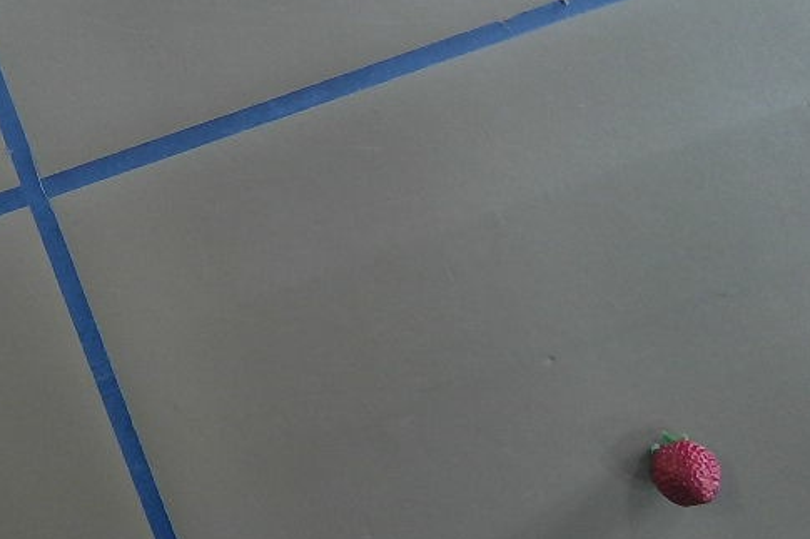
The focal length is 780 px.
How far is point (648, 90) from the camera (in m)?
0.374
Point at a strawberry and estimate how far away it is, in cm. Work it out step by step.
Pixel: (685, 469)
Edges: (685, 436), (685, 506)
Size in pixels = 506 - 436 = 70 px
Physical size: about 3.3 cm
Depth = focal length * physical size / size in pixels = 780 * 3.3 / 70 = 36.8 cm
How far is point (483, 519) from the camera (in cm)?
38.2
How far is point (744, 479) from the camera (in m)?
0.387
